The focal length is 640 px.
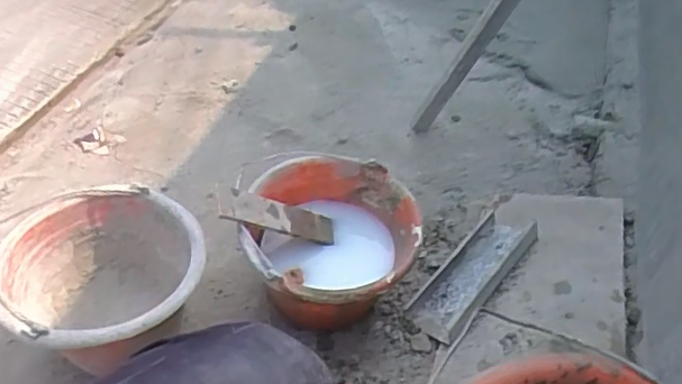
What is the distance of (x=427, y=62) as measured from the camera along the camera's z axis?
1393 millimetres

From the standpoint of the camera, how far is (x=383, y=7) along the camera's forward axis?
5.225 ft

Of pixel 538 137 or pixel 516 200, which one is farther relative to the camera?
pixel 538 137

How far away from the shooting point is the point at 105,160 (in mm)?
1134

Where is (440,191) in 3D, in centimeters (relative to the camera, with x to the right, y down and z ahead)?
(17.4, -0.1, 112.3)

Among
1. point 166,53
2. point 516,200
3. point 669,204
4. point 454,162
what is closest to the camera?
point 669,204

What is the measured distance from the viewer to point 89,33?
1.405 meters

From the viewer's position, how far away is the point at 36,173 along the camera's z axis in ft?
3.563

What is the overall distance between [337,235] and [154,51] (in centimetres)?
64.5

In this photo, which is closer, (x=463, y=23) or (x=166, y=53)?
(x=166, y=53)

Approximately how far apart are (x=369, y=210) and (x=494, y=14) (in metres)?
0.404

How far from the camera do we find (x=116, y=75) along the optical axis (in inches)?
51.08

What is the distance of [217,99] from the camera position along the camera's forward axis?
1.265 meters

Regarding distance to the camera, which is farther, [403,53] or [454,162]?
[403,53]

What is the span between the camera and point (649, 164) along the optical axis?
1031 mm

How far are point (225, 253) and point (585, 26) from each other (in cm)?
104.8

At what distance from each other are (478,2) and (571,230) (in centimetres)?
76.7

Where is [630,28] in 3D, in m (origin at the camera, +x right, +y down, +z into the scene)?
(0.633, -0.357, 1.425)

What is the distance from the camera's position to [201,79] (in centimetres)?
128.6

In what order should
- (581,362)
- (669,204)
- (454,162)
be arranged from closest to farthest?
(581,362)
(669,204)
(454,162)

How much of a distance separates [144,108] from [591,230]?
83.3cm

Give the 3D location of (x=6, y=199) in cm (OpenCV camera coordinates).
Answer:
(-55.3, 1.2, 104.4)

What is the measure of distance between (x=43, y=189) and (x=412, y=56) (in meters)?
0.807
